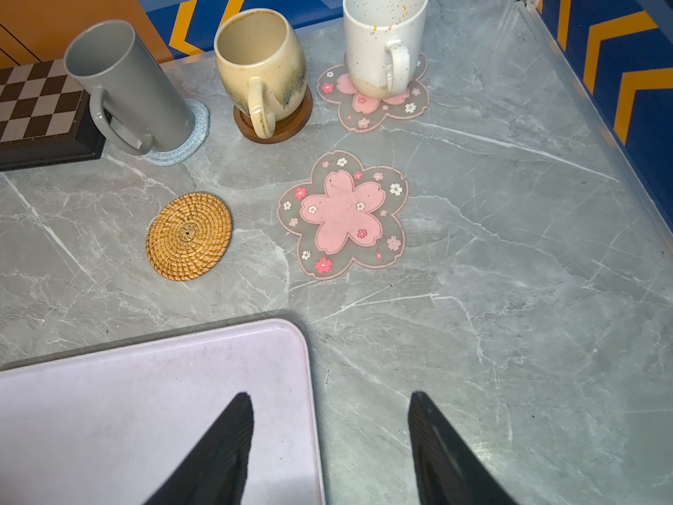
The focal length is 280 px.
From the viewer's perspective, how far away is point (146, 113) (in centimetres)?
32.7

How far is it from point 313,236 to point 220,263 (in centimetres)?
11.3

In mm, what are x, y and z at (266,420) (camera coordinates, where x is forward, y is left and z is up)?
(269, 66, -147)

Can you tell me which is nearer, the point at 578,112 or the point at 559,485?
the point at 559,485

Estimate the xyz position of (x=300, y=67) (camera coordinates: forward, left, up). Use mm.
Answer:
(318, 41, 196)

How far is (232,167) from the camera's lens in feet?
1.213

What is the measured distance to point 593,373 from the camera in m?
0.257

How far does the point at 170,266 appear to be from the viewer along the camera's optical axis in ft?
1.076

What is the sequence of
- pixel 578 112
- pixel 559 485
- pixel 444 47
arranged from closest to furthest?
pixel 559 485, pixel 578 112, pixel 444 47

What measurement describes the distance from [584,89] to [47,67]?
2.633 feet

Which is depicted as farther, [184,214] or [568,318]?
[184,214]

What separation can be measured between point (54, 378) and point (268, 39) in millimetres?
431

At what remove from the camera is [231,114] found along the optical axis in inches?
15.71

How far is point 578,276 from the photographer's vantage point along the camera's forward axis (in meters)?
0.282

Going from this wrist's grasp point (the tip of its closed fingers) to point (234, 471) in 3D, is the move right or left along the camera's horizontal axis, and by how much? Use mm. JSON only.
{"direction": "left", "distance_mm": 27}

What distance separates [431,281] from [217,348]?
0.763 ft

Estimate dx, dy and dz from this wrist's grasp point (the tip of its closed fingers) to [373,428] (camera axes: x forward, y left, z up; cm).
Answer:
(16.5, -3.5, -10.0)

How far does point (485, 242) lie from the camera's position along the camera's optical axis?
0.303 m

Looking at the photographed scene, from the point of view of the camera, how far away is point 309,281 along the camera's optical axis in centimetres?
31.0

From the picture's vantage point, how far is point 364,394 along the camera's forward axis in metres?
0.270

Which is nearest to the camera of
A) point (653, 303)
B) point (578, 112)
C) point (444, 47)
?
point (653, 303)

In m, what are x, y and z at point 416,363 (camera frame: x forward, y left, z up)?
(0.274, -0.076, -0.098)

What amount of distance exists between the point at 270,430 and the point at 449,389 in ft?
0.557

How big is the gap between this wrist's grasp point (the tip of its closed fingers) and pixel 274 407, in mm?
206

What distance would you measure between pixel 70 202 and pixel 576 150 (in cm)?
64.3

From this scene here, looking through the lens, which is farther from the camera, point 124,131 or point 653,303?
point 124,131

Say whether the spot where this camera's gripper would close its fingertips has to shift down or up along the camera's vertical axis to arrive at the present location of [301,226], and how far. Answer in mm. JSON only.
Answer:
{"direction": "up", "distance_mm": 78}
